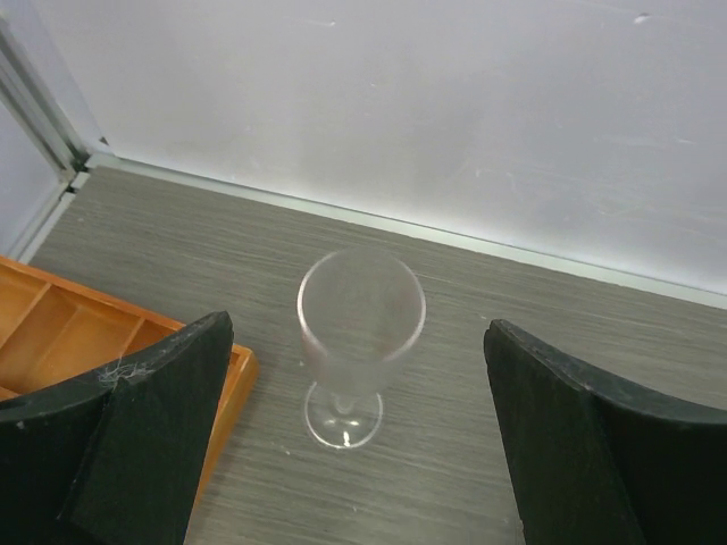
Q1. How far should I advance the hand so its fingertips are level with the wooden tray near <64, 328> in cm? Number only.
A1. 12.1

Q2. need to line the fingers up with the wooden tray near <64, 328>, which way, left or right?
A2. left

